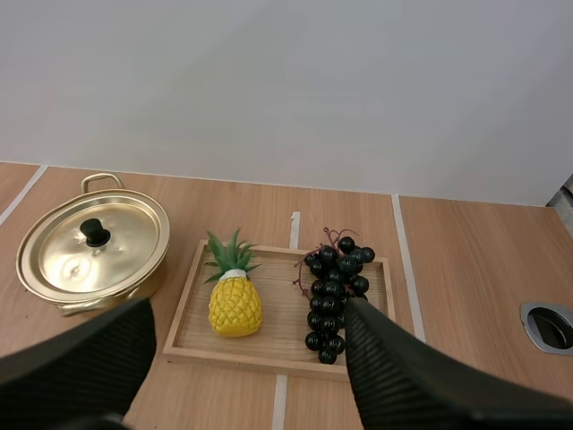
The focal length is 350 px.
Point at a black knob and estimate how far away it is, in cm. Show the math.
Location: (98, 236)
Edge pixels: (89, 218), (101, 245)
Size in pixels = sqrt((101 - 89)^2 + (245 - 218)^2) = 30 px
Actual size ≈ 3.4 cm
Distance = focal length * actual size / size in pixels = 350 * 3.4 / 30 = 39.7 cm
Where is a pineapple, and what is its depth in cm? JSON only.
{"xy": [235, 309], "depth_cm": 37.3}
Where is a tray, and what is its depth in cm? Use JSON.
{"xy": [275, 349], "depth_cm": 40.2}
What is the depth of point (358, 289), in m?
0.41
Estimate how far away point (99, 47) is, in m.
0.45
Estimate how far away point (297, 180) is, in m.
0.59
